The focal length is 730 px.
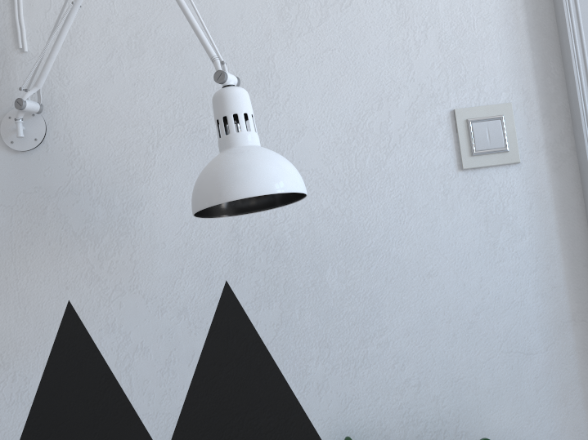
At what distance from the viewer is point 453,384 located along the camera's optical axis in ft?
4.78

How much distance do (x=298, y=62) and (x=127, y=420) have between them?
811 mm

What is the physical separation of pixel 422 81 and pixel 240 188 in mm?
556

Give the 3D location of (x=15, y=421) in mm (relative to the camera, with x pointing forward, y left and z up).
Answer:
(1465, 554, -403)

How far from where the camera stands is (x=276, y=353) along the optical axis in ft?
4.82

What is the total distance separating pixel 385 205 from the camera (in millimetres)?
1494

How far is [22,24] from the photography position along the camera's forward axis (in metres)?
1.53

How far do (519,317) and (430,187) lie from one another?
323 millimetres

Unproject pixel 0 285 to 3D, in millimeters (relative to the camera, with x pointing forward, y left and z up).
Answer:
(1490, 593, -133)

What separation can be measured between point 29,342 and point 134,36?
26.2 inches

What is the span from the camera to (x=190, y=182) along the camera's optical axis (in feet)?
4.94

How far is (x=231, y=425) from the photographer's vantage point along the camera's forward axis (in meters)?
1.46

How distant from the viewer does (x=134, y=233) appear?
150 cm

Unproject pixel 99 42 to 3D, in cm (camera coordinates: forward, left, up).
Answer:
(153, 41, 37)

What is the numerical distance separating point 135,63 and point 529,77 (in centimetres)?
83

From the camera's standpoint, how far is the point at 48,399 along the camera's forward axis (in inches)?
57.8

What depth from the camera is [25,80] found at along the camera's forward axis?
147 cm

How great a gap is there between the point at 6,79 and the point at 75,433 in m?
0.74
